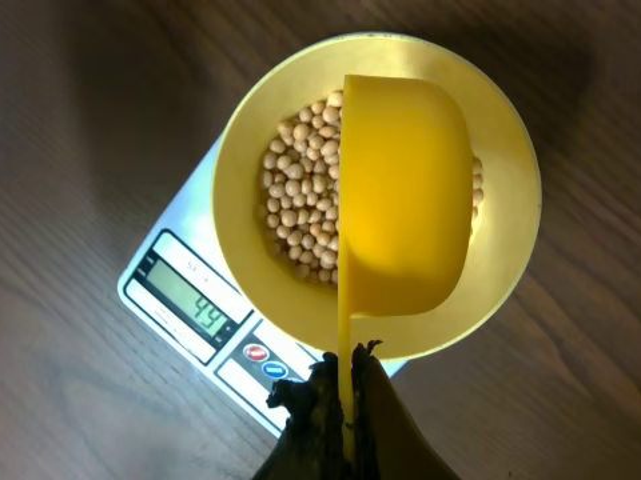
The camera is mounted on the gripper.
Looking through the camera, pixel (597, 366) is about 23.3 cm away.
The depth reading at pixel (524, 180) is 14.8 cm.
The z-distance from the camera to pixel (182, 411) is 28.6 cm.
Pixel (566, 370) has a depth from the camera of 23.6 cm.
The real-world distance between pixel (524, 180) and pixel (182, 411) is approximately 25.0 cm.
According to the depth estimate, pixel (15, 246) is 28.5 cm from the camera.
